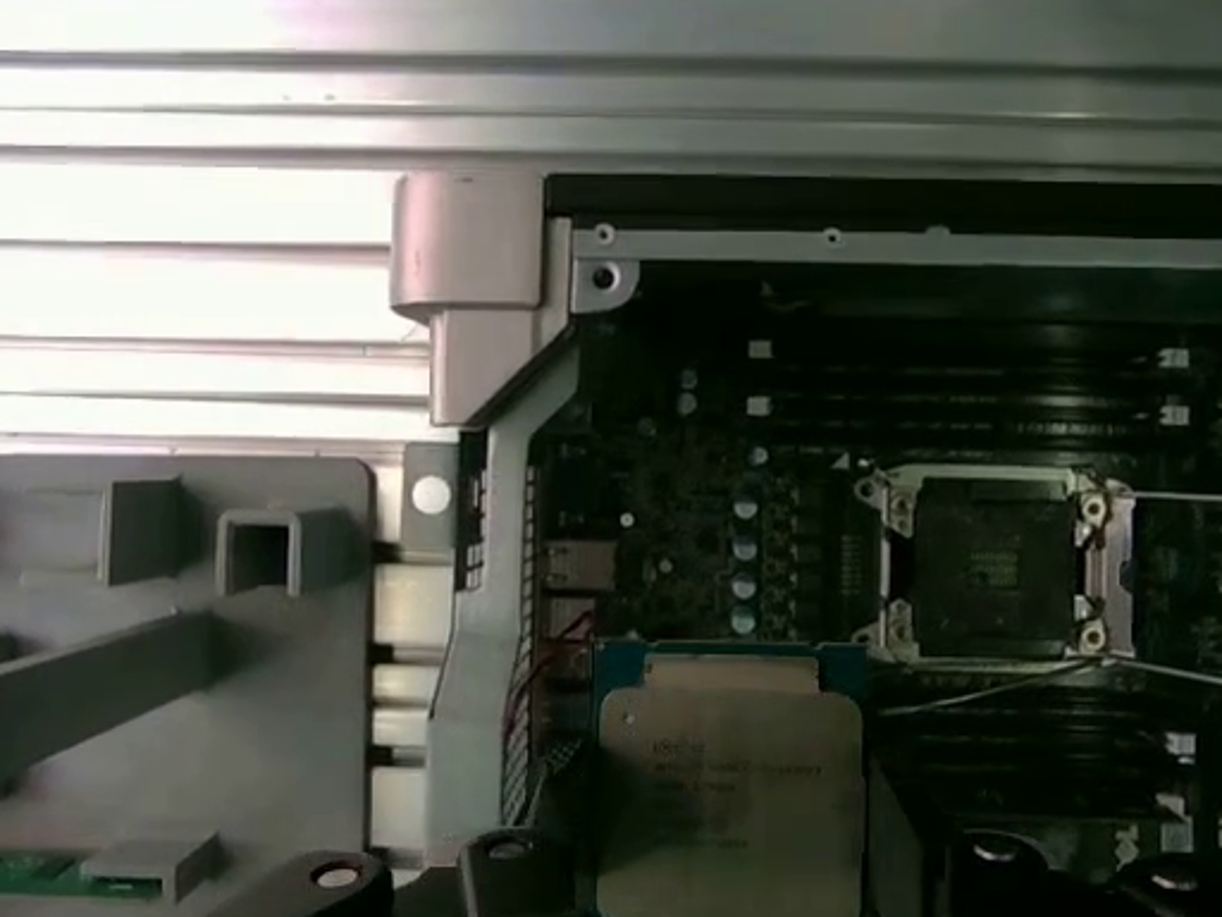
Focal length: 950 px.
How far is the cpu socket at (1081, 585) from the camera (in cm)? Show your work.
True size ≈ 6.6 cm
Edge pixels: (1076, 654), (1090, 473)
Size in pixels = sqrt((1090 - 1076)^2 + (654 - 473)^2) = 182 px
Distance from the camera = focal length * true size / size in pixels = 950 * 6.6 / 182 = 34.5 cm
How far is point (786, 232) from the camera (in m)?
0.21
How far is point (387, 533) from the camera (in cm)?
37.7
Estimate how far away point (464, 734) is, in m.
0.20
